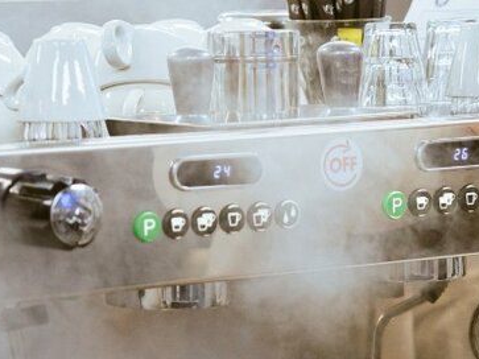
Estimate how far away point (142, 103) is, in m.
2.100
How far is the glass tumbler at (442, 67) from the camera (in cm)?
210.8
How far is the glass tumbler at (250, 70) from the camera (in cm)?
202.0
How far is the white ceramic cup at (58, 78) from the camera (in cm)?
193.3
